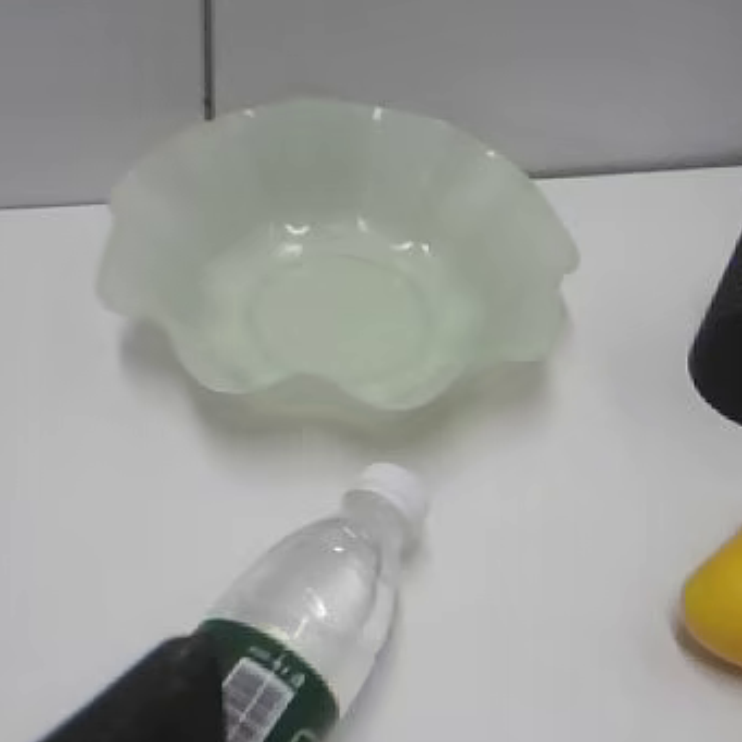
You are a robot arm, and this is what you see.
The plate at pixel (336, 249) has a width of 21 centimeters.
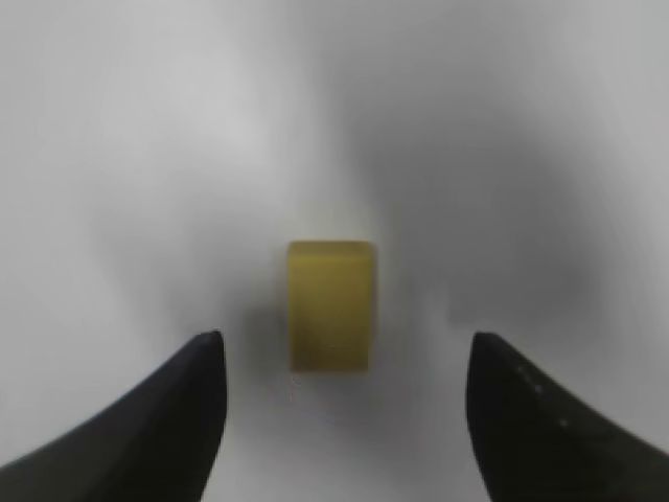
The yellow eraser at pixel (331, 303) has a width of 2 centimeters.
